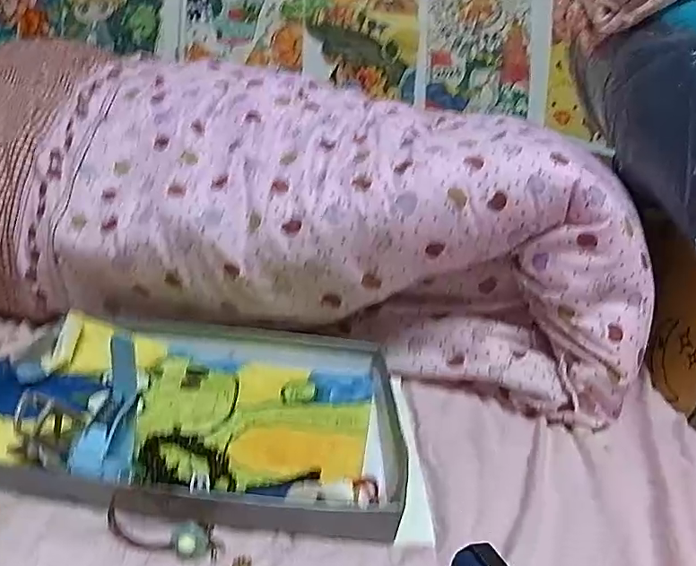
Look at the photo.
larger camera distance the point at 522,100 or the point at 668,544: the point at 522,100
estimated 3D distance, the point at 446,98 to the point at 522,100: 19.7 cm
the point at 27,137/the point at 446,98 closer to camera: the point at 27,137
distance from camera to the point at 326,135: 60.1 cm
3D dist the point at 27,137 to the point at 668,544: 77.0 cm
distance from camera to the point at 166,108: 62.3 cm
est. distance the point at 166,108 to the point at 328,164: 22.4 cm
